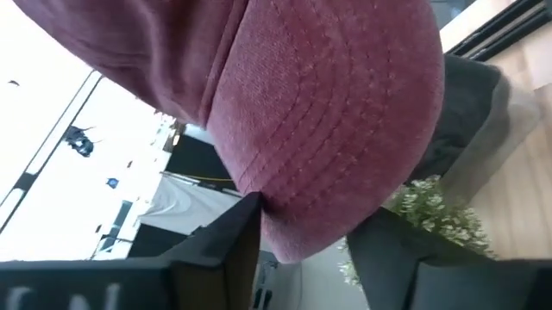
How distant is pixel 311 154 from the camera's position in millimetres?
96

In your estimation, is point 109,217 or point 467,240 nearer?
point 467,240

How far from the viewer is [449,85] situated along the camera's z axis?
429 millimetres

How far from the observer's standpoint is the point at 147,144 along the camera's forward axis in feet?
13.680

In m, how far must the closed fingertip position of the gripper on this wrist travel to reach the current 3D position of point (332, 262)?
2.350

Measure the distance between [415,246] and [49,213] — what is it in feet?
13.869

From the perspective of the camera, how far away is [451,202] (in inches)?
14.02

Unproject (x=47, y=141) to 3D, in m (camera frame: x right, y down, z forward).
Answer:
(-2.827, -0.197, 3.374)

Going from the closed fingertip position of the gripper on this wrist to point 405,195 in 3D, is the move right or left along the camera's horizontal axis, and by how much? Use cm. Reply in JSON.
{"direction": "right", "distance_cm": 15.7}

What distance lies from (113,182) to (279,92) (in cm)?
430.4

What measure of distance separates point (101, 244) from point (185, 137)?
76.80 inches

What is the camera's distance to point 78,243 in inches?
131.58

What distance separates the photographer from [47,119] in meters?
3.435

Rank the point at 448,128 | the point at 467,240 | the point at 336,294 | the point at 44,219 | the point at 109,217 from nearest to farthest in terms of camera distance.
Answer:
the point at 467,240 < the point at 448,128 < the point at 336,294 < the point at 44,219 < the point at 109,217

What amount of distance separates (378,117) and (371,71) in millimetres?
13

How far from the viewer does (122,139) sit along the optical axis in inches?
155.84

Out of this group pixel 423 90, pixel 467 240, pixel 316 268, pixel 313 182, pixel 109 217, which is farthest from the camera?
pixel 109 217

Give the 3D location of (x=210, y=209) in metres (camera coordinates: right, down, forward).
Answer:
(-1.105, 0.853, 4.573)

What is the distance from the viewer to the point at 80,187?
350.8cm

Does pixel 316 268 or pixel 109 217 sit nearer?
pixel 316 268

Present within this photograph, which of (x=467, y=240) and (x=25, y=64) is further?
(x=25, y=64)

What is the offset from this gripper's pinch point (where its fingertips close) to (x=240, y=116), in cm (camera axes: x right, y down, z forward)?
(-2.6, -3.6, 0.8)

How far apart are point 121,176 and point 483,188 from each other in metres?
4.223

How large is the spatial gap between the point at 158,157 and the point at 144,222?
97.2 cm

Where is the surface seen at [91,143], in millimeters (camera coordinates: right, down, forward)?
(-2491, -192, 3697)

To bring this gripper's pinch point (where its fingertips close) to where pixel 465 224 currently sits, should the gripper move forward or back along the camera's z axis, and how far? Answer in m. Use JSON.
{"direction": "forward", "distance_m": 0.217}

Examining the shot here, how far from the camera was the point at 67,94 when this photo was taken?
3.644 meters
